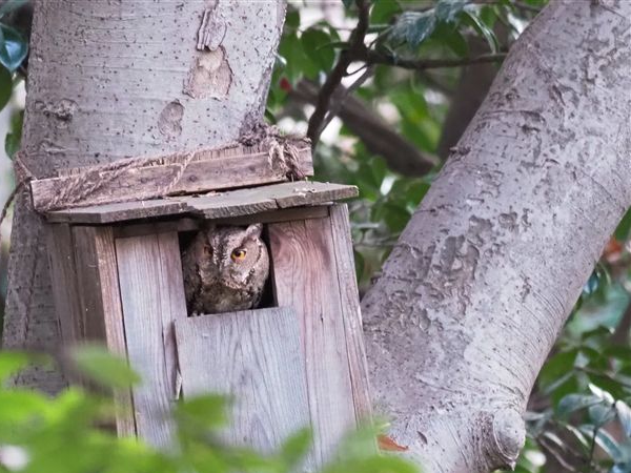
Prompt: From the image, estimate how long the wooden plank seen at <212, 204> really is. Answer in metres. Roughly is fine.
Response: 0.26m

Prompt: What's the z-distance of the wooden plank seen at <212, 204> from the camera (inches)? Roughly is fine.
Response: 48in

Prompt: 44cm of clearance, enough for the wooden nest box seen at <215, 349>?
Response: yep

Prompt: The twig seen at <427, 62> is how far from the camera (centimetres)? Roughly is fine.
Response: 174cm

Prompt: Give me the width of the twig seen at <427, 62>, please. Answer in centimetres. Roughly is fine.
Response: 1cm

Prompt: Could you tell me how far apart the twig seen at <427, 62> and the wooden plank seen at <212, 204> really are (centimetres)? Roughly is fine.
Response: 62cm

